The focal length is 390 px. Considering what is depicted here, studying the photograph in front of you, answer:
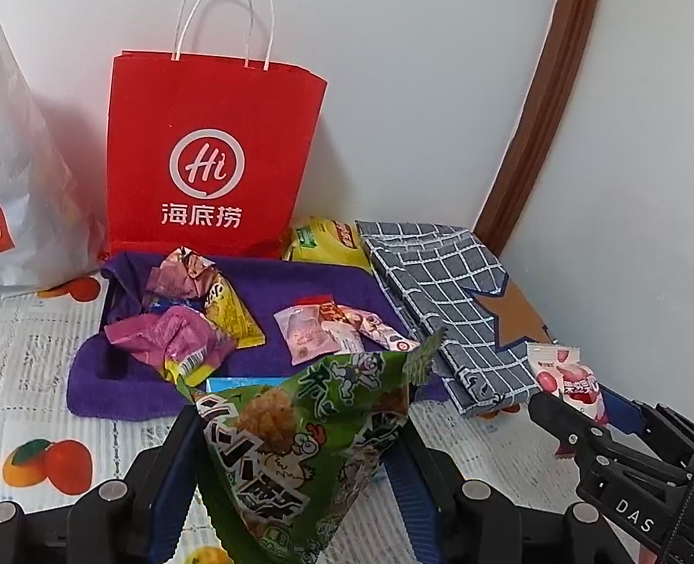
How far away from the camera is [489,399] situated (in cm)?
40.5

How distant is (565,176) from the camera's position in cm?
63.7

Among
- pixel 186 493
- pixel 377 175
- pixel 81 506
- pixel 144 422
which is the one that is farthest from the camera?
pixel 377 175

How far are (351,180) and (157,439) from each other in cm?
47.8

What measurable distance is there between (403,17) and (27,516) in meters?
0.632

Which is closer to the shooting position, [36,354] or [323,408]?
[323,408]

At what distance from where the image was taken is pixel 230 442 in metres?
0.092

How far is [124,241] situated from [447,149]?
53.9 centimetres

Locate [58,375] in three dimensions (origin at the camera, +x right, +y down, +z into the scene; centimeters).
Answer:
(-26.9, 8.5, 28.8)

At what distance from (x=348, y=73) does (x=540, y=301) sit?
53.2 centimetres

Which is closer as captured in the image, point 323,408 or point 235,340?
point 323,408

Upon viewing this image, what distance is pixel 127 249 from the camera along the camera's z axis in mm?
417

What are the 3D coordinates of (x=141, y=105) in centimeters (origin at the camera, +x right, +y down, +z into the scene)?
(-19.9, -18.4, 32.8)

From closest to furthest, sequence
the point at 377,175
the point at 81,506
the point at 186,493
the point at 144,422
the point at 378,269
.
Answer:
the point at 81,506 < the point at 186,493 < the point at 144,422 < the point at 378,269 < the point at 377,175

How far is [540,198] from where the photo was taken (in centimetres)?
69.3

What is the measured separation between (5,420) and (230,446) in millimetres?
302

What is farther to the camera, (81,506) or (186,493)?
(186,493)

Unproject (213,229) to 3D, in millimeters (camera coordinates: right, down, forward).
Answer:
(-157, -64, 448)

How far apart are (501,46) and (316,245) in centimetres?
48.7

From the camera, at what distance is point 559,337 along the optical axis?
2.161ft

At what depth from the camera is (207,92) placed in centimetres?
34.9

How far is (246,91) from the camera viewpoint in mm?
363

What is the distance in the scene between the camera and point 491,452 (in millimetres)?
384
